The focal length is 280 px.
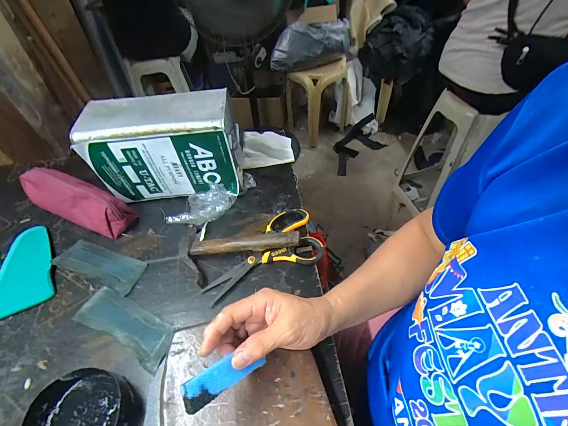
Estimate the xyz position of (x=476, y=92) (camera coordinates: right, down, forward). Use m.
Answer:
(0.614, -0.384, 0.896)

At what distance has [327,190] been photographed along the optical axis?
5.035 ft

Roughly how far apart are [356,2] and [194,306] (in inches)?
64.64

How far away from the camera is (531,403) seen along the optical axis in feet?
0.55

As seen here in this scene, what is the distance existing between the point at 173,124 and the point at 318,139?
136.2cm

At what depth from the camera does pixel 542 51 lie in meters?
0.75

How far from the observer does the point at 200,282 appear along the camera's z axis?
40.6 cm

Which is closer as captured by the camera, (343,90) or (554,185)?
(554,185)

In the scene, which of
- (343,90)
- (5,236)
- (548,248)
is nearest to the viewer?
(548,248)

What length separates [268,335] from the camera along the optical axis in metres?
0.27

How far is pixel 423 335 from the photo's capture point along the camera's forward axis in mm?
238

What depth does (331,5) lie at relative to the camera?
131.7 centimetres

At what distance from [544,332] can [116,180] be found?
1.811ft

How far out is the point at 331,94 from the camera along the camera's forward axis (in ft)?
5.16

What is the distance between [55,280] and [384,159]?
151.6 cm

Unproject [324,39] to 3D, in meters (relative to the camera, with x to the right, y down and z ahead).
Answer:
(0.188, -0.813, 1.314)

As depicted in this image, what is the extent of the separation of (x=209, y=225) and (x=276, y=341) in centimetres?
27.0

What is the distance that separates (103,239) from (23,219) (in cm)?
18.2

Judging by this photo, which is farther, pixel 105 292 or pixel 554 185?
pixel 105 292

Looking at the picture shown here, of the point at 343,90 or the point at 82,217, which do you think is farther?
the point at 343,90

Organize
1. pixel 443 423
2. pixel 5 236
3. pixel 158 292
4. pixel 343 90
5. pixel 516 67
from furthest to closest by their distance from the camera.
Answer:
1. pixel 343 90
2. pixel 516 67
3. pixel 5 236
4. pixel 158 292
5. pixel 443 423

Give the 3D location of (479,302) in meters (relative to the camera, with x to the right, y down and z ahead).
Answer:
(0.142, 0.065, 0.204)

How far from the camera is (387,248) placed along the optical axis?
1.231 ft
